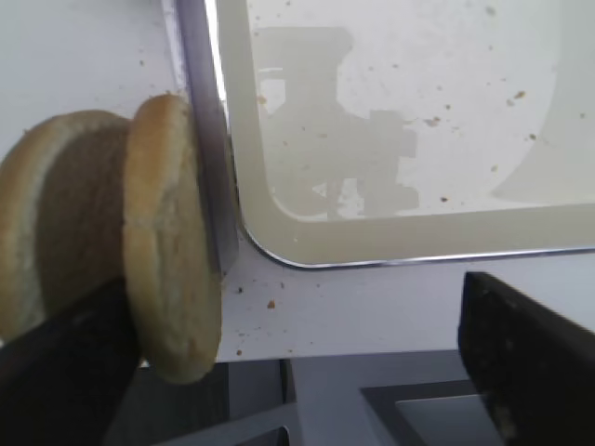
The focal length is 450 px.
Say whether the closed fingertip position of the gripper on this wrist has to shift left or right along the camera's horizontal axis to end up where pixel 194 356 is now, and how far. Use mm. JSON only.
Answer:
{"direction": "left", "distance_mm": 29}

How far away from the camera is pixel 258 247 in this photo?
176 millimetres

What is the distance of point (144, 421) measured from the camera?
44.33 inches

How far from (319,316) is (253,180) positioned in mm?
73

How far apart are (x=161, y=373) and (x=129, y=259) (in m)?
0.035

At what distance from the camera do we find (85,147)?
0.127 meters

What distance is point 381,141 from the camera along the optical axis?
18.6 centimetres

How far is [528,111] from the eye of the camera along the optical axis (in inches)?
7.12

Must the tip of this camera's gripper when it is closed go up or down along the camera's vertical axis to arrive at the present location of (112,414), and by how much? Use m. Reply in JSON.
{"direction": "down", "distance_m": 0.021}

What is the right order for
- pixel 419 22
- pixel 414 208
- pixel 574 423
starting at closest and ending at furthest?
pixel 574 423
pixel 419 22
pixel 414 208

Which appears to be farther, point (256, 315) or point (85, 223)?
point (256, 315)

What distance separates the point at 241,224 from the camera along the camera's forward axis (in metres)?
0.176

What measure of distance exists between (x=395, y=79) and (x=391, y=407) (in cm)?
33.4

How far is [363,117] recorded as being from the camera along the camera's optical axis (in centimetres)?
18.3

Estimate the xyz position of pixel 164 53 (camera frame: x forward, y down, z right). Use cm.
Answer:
(17.9, -5.8, -5.3)

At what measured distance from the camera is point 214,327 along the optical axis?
0.148 meters

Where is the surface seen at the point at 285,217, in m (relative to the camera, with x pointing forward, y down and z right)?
(0.195, 0.007, -0.005)

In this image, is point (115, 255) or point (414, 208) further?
point (414, 208)

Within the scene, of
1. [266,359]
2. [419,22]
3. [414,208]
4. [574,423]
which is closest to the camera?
[574,423]

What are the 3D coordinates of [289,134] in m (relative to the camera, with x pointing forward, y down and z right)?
(0.186, -0.028, -0.004)

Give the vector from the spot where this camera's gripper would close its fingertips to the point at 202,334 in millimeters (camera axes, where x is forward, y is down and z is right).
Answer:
(10, 10, -29)

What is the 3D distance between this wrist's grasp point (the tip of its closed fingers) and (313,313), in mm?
95

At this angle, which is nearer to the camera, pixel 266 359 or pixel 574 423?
pixel 574 423

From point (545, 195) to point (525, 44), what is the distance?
0.062m

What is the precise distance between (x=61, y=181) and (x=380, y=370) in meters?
0.414

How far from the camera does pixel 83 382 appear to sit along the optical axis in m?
0.092

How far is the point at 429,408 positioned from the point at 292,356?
254 millimetres
